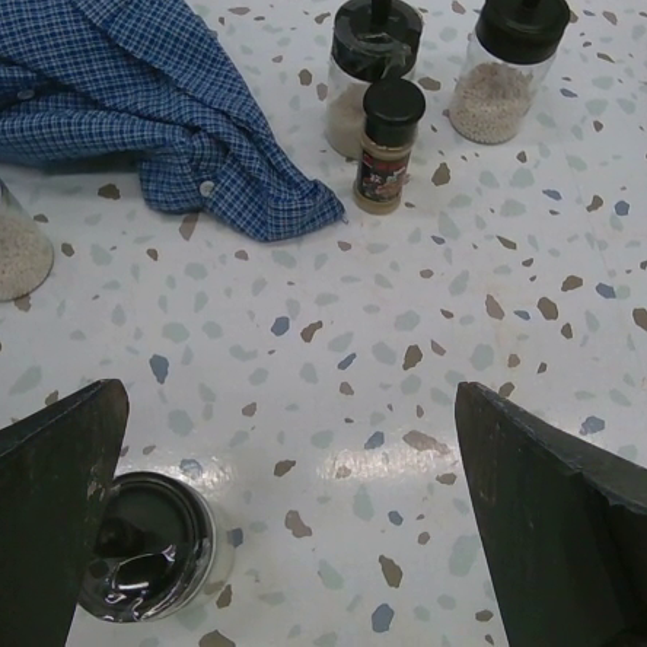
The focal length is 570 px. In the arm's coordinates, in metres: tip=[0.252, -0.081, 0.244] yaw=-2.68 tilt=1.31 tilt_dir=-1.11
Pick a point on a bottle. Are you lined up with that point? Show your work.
Bottle: pixel (513, 42)
Where the gripper would land if lowered straight down: (300, 510)
Gap right in the picture ~ 0.147 m
Gap up in the picture ~ 0.296 m
Picture right, in the arm's axes = (cos(yaw), sin(yaw)) = (cos(-2.68), sin(-2.68)) = (-0.895, -0.445)
Picture up, in the arm's axes = (-sin(yaw), cos(yaw)) = (0.445, -0.895)
Move = gap right * picture right + gap up * picture up = 0.147 * (-0.895, -0.445) + 0.296 * (0.445, -0.895) = (0.000, -0.330) m
New position = tip + move = (0.252, -0.081) + (0.000, -0.330) = (0.252, -0.411) m
Length of the move = sqrt(0.000**2 + (-0.330)**2) = 0.330 m
Lined up (within 0.02 m)? 0.330 >= 0.02, so no
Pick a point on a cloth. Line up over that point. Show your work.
Cloth: pixel (70, 53)
Where the gripper would land if lowered straight down: (300, 510)
Gap right in the picture ~ -0.176 m
Gap up in the picture ~ 0.312 m
Picture right, in the arm's axes = (cos(yaw), sin(yaw)) = (cos(-2.68), sin(-2.68)) = (-0.895, -0.445)
Picture up, in the arm's axes = (-sin(yaw), cos(yaw)) = (0.445, -0.895)
Move = gap right * picture right + gap up * picture up = -0.176 * (-0.895, -0.445) + 0.312 * (0.445, -0.895) = (0.296, -0.201) m
New position = tip + move = (0.252, -0.081) + (0.296, -0.201) = (0.548, -0.282) m
Length of the move = sqrt(0.296**2 + (-0.201)**2) = 0.358 m
Lined up before moving (within 0.02 m)? 0.358 >= 0.02, so no
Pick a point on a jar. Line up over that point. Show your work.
Jar: pixel (378, 28)
Where the gripper would land if lowered straight down: (300, 510)
Gap right in the picture ~ 0.050 m
Gap up in the picture ~ 0.293 m
Picture right, in the arm's axes = (cos(yaw), sin(yaw)) = (cos(-2.68), sin(-2.68)) = (-0.895, -0.445)
Picture up, in the arm's axes = (-sin(yaw), cos(yaw)) = (0.445, -0.895)
Move = gap right * picture right + gap up * picture up = 0.050 * (-0.895, -0.445) + 0.293 * (0.445, -0.895) = (0.086, -0.284) m
New position = tip + move = (0.252, -0.081) + (0.086, -0.284) = (0.338, -0.365) m
Length of the move = sqrt(0.086**2 + (-0.284)**2) = 0.297 m
Lined up before moving (within 0.02 m)? 0.297 >= 0.02, so no
